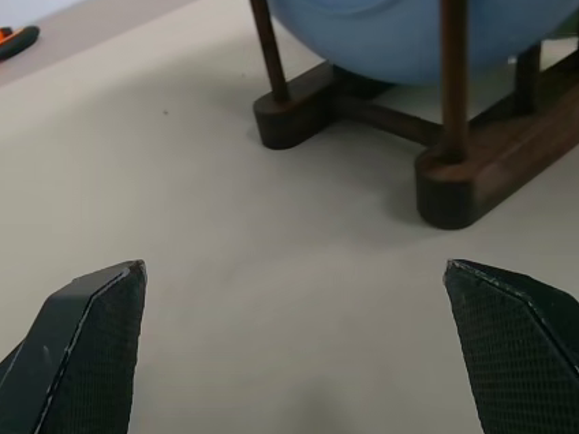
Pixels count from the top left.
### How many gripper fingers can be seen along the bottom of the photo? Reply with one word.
Two

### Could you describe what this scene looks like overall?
A dark brown wooden rack with upright rods stands on a pale, plain surface, holding a blue rounded object. Two dark, textured gripper fingers reach in from the bottom corners. A small piece of something black and orange shows at the upper left edge.

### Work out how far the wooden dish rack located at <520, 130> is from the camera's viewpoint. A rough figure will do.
~183 mm.

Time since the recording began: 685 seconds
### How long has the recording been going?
685 seconds

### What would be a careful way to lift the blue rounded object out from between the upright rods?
Grip it gently by its edge and raise it straight up so it doesn't knock against the rods.

